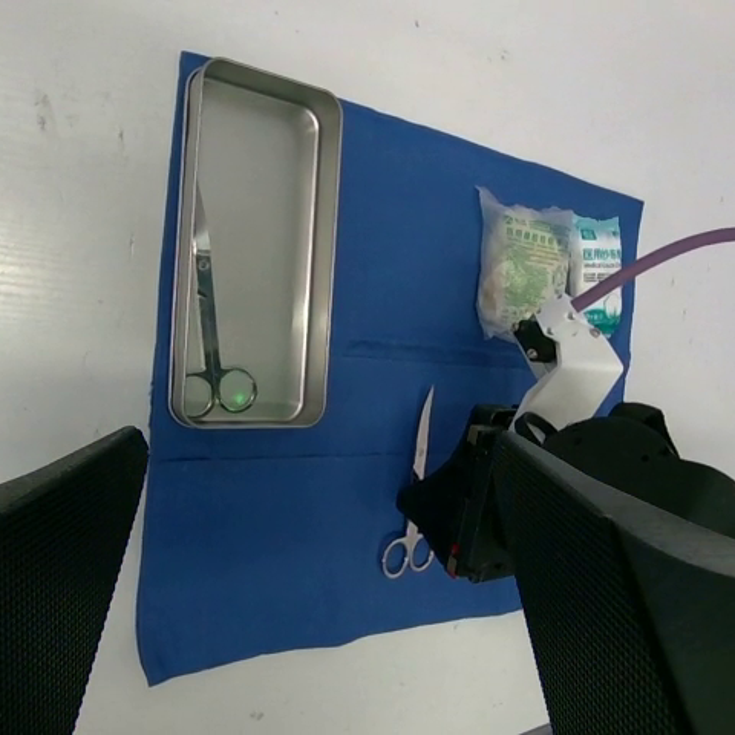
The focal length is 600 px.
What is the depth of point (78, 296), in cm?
31.9
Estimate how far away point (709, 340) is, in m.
0.614
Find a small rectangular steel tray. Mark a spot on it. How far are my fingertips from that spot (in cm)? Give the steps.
Where the fingertips would meet: pixel (317, 442), depth ≈ 14.9 cm
Small rectangular steel tray: pixel (262, 130), depth ≈ 36.3 cm
Forward = object depth − fingertip depth = 36.3 − 14.9 = 21.4 cm
Right of the fingertips ≈ -4.2 cm
Down from the fingertips ≈ -16.4 cm
Straight-line distance = √(forward² + right² + down²) = √(21.4² + (-4.2)² + (-16.4)²) = 27.3 cm
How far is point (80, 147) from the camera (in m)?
0.315
